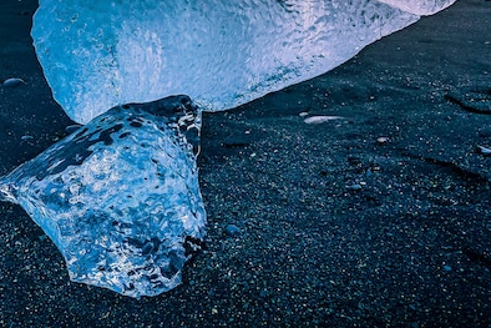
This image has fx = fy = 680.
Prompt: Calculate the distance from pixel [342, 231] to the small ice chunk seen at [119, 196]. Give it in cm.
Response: ~33.9 centimetres

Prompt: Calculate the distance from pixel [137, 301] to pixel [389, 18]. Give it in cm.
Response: ~90.8 centimetres

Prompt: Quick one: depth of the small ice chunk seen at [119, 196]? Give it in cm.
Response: Its depth is about 98.5 centimetres.

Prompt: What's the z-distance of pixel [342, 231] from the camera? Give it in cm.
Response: Pixel [342, 231] sits about 102.9 centimetres away.

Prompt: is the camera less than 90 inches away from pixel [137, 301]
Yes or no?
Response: yes

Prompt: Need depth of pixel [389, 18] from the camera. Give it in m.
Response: Approximately 1.551 metres.

